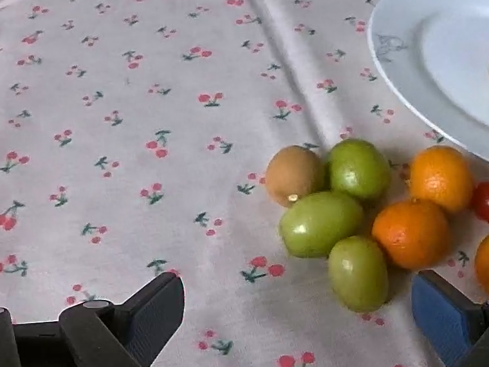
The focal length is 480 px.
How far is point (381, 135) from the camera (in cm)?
25.6
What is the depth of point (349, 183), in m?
0.21
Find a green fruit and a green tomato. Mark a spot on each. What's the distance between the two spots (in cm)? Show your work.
Green fruit: at (318, 220), depth ≈ 19.3 cm
Green tomato: at (357, 168), depth ≈ 21.1 cm
Offset across the image ≈ 2.8 cm
Depth offset = 21.1 - 19.3 = 1.8 cm
Distance = sqrt(offset across the image^2 + depth offset^2) = sqrt(2.8^2 + 1.8^2) = 3.3 cm
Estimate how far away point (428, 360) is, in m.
0.18
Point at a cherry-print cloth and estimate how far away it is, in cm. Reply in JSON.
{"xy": [103, 122], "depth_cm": 25.0}
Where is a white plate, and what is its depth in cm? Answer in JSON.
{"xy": [435, 34], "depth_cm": 31.3}
